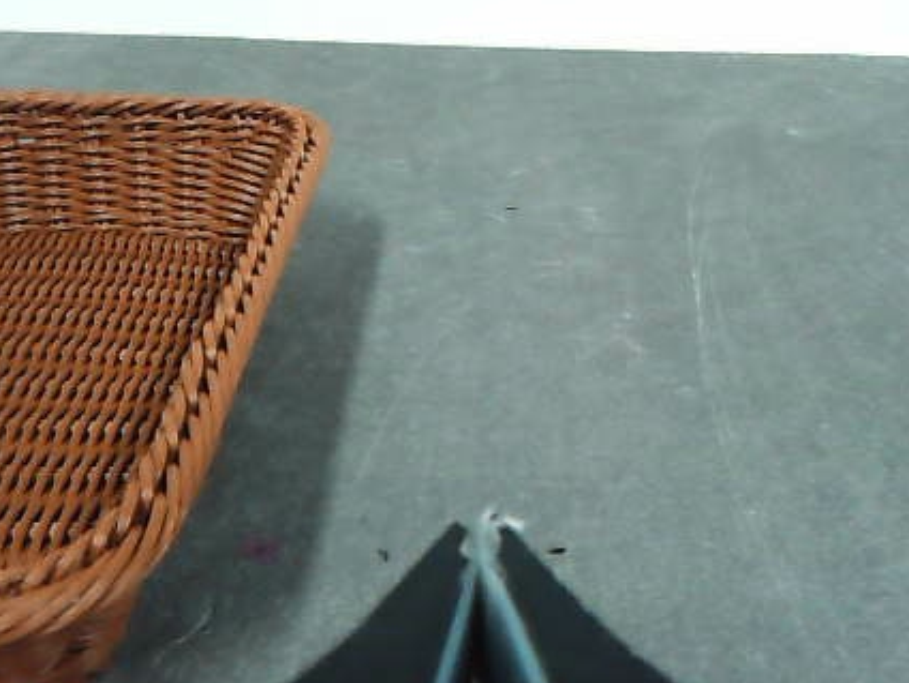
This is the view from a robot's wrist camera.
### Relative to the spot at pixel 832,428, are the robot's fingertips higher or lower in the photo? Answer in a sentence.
The robot's fingertips are lower in the photo.

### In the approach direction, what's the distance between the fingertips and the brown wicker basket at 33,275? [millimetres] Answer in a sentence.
Depth-wise, along the approach, the brown wicker basket at 33,275 lies in front of the fingers by 262 mm.

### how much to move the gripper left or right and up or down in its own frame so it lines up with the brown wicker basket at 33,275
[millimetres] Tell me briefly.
Go 184 mm left and 38 mm down.

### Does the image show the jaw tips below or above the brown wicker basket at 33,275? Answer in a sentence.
The jaw tips appear below the brown wicker basket at 33,275 in the image.

